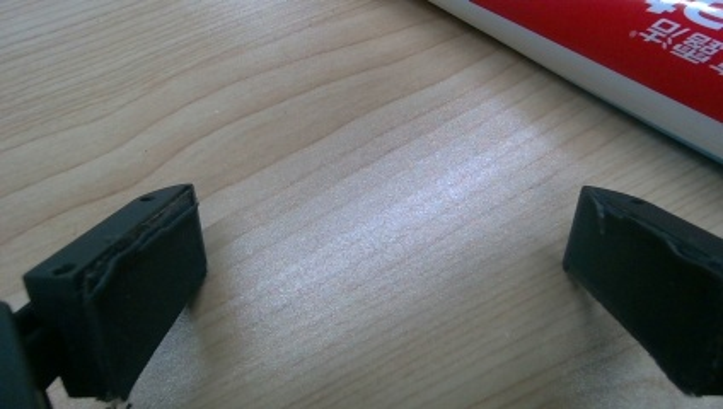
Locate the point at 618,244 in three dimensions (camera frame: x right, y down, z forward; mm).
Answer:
(48, 7, 69)

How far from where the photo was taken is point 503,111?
11.8cm

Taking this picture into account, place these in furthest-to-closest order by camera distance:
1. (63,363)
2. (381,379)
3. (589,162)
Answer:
(589,162), (381,379), (63,363)

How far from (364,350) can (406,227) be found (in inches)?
1.34

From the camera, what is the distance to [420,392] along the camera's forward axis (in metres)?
0.087

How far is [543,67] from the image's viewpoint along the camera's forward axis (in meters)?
0.125

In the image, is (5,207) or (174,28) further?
(174,28)

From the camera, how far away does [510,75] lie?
124mm

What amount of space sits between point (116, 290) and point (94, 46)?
108 mm

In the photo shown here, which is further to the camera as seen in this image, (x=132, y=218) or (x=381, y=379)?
(x=381, y=379)

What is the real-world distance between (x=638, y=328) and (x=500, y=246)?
38 millimetres

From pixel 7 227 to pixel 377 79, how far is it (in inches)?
4.48

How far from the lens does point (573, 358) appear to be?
9.1 centimetres

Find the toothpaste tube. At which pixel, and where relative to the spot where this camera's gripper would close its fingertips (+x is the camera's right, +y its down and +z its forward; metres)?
(614, 58), offset (0.061, -0.043, -0.009)

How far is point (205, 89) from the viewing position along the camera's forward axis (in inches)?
4.66

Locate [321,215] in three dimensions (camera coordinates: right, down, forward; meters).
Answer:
(-0.011, 0.003, 0.103)

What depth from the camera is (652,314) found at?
6.4 cm

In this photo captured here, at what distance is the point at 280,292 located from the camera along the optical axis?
3.75 inches
